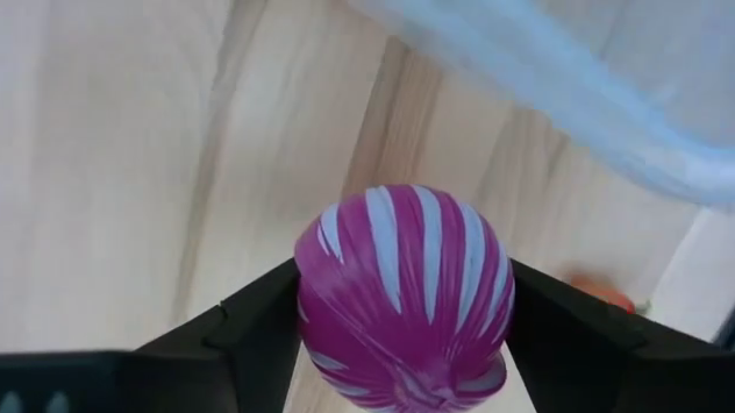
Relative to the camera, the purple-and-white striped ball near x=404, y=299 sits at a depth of 74 mm.
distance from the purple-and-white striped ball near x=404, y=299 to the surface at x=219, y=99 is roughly 87 mm
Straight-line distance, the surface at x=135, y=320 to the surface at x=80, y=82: 82 mm.
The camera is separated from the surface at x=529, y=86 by 130 mm.
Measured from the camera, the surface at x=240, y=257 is 135 mm away.
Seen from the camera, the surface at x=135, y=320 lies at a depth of 136 mm.
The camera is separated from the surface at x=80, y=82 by 113 mm.
